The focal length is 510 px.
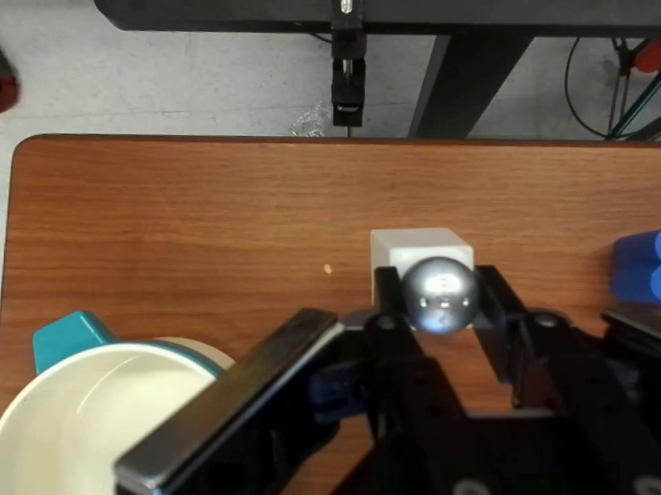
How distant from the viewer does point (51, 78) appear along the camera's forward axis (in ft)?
3.764

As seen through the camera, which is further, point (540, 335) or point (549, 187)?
point (549, 187)

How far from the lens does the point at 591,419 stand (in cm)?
8.3

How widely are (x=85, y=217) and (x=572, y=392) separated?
287mm

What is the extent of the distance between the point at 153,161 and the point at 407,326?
22.8 cm

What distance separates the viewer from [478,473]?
0.071m

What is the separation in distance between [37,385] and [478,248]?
23.2 cm

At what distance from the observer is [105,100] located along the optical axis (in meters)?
1.132

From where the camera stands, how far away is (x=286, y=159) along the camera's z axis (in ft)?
0.980

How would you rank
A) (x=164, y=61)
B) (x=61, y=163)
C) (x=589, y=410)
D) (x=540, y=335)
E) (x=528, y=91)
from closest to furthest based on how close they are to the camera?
(x=589, y=410)
(x=540, y=335)
(x=61, y=163)
(x=528, y=91)
(x=164, y=61)

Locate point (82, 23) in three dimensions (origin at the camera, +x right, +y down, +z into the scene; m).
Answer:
(-0.549, -0.498, 1.149)

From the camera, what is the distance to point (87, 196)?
305mm

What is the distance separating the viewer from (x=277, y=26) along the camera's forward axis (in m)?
0.321

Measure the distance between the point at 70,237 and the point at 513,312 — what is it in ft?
0.868

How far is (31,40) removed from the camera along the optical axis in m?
1.157

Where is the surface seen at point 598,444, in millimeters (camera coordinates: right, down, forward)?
(41, 30, 75)

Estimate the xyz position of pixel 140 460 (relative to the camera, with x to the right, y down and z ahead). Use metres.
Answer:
(-0.031, 0.035, 0.084)

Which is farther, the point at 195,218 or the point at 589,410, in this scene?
the point at 195,218

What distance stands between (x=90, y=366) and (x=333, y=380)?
7.48 inches

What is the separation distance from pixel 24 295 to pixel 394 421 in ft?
0.922

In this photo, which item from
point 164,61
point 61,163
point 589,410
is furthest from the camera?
point 164,61

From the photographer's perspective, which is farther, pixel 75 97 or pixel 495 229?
pixel 75 97

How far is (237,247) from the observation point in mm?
296
